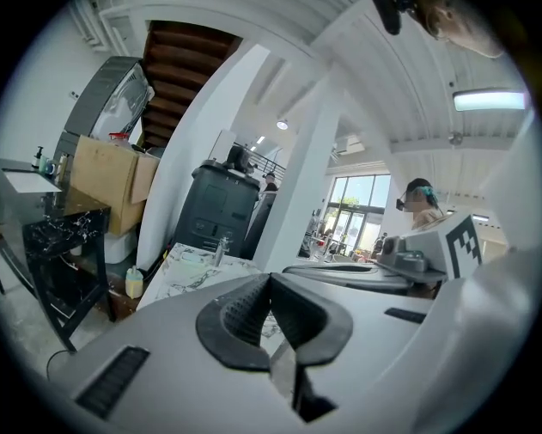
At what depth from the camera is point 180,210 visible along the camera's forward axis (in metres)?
1.281

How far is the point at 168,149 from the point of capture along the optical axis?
2.072 feet

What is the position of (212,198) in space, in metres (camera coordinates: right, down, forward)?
(-0.425, -0.136, 0.884)

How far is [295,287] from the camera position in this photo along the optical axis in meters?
0.081

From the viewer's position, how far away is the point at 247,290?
3.14 inches

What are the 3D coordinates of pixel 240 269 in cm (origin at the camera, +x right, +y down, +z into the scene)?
(-16.5, 29.1, 67.8)

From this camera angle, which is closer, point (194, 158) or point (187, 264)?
point (187, 264)

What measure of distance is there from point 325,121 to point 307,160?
1.290ft

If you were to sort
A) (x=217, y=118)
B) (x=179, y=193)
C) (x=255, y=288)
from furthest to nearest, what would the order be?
(x=217, y=118) > (x=179, y=193) > (x=255, y=288)

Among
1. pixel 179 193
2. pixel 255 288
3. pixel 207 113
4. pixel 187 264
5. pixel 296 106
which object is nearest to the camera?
pixel 255 288

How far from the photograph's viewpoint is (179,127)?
62.7 centimetres

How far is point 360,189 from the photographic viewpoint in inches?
237.25

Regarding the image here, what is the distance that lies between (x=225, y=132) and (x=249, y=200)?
1712 millimetres

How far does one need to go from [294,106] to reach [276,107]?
2.765 ft

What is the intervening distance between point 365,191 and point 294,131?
475.7 centimetres

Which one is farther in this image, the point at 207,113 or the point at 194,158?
the point at 194,158

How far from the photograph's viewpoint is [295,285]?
0.083m

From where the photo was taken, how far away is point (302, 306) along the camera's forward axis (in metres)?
0.070

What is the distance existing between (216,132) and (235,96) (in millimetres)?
669

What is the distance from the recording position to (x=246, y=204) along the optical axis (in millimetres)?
1029

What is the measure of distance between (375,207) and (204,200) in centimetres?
697.1

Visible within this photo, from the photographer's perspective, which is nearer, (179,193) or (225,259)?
(225,259)

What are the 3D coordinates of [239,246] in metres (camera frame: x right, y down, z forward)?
(-0.265, 0.246, 1.051)
